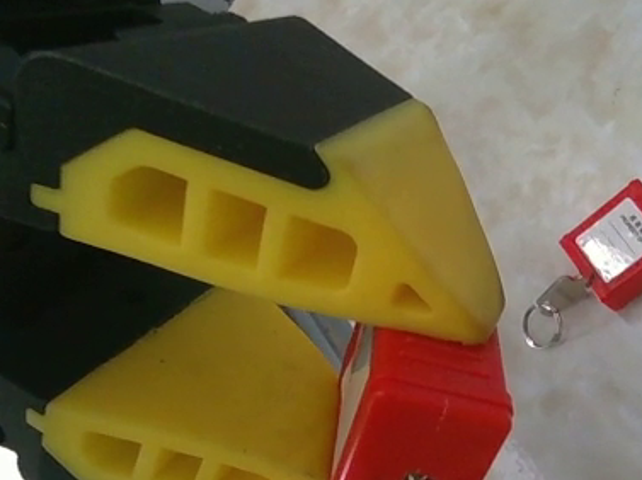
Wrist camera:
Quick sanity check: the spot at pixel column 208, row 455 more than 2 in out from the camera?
Yes.
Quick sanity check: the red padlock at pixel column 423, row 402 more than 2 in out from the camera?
Yes.
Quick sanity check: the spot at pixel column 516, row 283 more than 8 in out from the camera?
Yes.
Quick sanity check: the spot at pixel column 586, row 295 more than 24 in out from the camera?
No.
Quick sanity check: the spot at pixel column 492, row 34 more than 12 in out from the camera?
Yes.
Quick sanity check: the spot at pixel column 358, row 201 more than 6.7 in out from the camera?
No.
